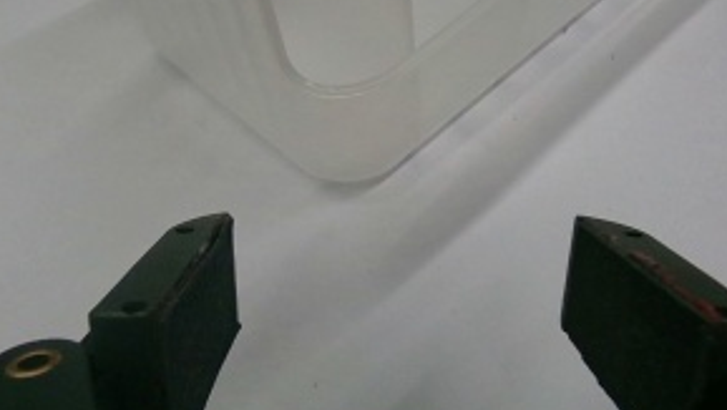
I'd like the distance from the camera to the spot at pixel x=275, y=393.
About 14.7 cm.

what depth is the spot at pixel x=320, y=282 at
The depth is 16.6 cm.

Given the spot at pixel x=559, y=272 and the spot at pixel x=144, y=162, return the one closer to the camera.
Looks like the spot at pixel x=559, y=272.

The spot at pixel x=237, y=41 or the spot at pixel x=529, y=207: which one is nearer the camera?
Looks like the spot at pixel x=237, y=41.

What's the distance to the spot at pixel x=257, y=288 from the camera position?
Around 16.6 cm.

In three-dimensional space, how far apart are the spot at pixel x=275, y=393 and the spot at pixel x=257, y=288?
Around 3.3 cm, point to point.

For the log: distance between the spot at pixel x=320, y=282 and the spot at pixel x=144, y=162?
They're about 8.4 cm apart.

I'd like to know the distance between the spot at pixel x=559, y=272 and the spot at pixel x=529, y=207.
They're about 2.4 cm apart.

